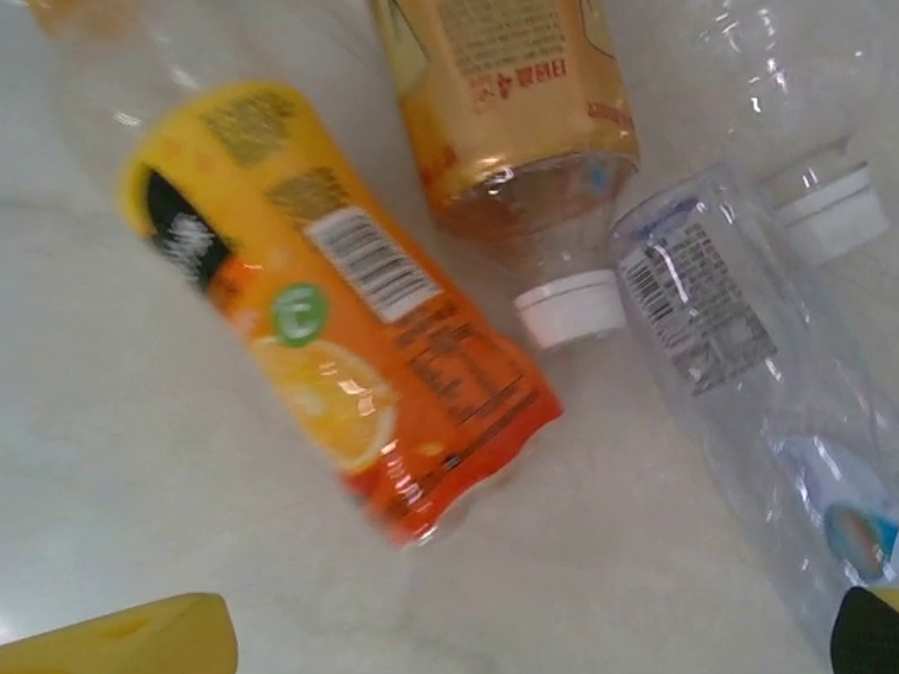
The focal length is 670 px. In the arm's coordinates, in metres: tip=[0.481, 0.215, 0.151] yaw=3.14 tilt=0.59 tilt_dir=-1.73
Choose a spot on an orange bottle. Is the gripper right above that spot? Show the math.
Orange bottle: pixel (328, 308)
Where the gripper would land: (494, 531)
Error right in the picture ≈ -0.043 m
Error up in the picture ≈ 0.062 m
Picture right, in the arm's axes = (cos(yaw), sin(yaw)) = (cos(3.14), sin(3.14)) = (-1.000, 0.002)
Picture up, in the arm's axes = (-sin(yaw), cos(yaw)) = (-0.002, -1.000)
Move = error right × picture right + error up × picture up = -0.043 × (-1.000, 0.002) + 0.062 × (-0.002, -1.000) = (0.043, -0.062) m
Goal = tip + move = (0.481, 0.215) + (0.043, -0.062) = (0.524, 0.153) m
Distance to move = √(0.043² + (-0.062)²) = 0.075 m
Lined up (within 0.02 m)? 0.075 ≥ 0.02, so no
